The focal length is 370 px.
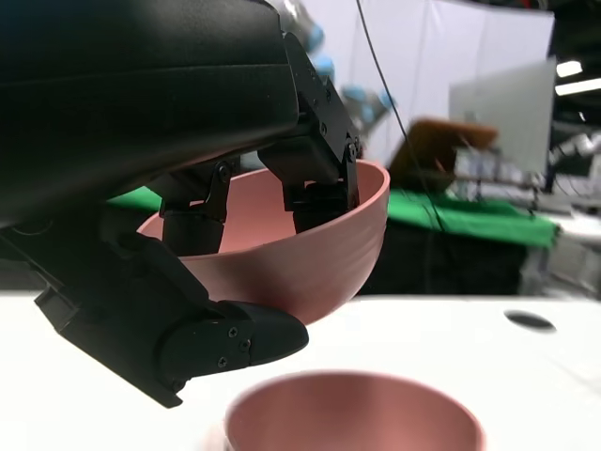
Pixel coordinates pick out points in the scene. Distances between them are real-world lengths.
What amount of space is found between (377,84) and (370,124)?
892 mm

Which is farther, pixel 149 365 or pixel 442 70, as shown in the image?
pixel 442 70

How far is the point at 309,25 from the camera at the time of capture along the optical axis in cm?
157.2

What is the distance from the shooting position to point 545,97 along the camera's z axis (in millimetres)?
1151

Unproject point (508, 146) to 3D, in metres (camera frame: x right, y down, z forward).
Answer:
(0.715, -0.280, 1.304)

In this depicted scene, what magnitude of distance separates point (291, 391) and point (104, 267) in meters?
0.175

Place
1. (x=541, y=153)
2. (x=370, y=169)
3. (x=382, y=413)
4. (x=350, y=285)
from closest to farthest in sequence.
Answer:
1. (x=350, y=285)
2. (x=370, y=169)
3. (x=382, y=413)
4. (x=541, y=153)

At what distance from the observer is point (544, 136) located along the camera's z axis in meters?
1.165

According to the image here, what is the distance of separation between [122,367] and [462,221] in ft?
2.857

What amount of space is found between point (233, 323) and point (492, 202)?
42.62 inches

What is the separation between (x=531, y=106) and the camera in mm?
1203

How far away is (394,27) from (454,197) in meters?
1.473

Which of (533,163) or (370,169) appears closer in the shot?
(370,169)

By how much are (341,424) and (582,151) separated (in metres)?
2.808

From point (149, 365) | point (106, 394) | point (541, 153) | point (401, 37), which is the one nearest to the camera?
point (149, 365)

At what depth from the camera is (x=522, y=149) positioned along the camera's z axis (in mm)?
1248

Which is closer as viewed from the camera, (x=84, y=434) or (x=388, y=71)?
(x=84, y=434)

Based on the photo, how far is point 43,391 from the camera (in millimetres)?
283

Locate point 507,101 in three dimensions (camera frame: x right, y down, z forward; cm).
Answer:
(70.8, -43.7, 129.6)

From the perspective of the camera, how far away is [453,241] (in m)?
0.855

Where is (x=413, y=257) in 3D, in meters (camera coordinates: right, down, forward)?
(0.241, 0.072, 0.830)

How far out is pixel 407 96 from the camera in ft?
7.112

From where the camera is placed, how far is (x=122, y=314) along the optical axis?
0.092 metres
